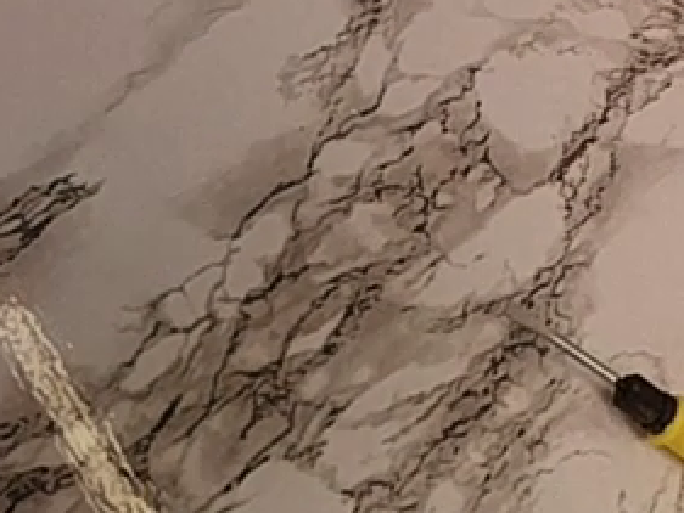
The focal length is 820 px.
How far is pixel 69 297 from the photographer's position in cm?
23.6

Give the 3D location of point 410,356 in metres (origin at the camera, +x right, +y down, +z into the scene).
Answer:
(0.021, 0.031, 0.256)

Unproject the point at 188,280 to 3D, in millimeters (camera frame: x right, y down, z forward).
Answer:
(-46, 7, 247)

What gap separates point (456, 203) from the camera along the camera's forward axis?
283 millimetres

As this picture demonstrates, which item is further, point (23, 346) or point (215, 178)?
point (215, 178)

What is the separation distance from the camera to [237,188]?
265mm

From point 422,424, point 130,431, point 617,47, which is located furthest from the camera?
point 617,47

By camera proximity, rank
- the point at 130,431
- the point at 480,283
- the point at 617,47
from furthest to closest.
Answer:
the point at 617,47
the point at 480,283
the point at 130,431

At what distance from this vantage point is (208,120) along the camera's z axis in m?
0.272

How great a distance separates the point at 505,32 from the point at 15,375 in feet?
0.745

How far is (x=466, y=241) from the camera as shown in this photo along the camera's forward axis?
0.912ft

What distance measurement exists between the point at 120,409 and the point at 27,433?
28mm

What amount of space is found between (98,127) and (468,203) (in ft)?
0.418

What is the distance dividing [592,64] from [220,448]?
0.724 ft

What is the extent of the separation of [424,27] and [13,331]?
7.48 inches

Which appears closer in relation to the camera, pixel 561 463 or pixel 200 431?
pixel 200 431

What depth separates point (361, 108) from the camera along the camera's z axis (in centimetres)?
29.0

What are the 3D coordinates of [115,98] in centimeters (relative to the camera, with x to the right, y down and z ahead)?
(-7.5, -5.5, 26.8)

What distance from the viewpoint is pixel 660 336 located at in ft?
0.934

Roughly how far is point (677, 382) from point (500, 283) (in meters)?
0.076

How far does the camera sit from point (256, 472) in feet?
0.750

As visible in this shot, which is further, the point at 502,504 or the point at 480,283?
the point at 480,283

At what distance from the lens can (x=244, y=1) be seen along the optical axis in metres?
0.298
